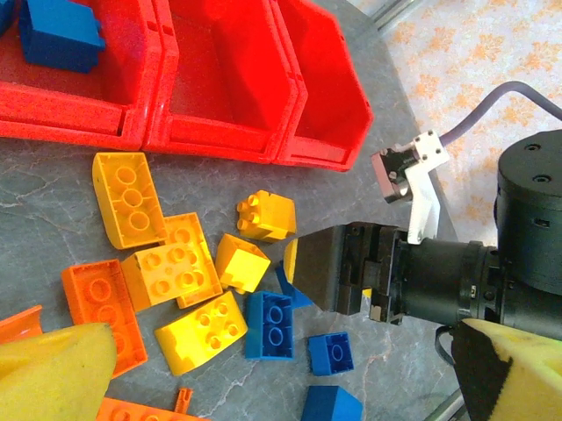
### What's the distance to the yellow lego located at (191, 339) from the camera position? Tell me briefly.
The yellow lego located at (191, 339) sits about 8.6 in away.

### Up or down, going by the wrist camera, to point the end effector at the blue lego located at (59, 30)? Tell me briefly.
Go up.

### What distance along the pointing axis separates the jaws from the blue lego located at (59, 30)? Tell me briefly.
Estimated 6.8 in.

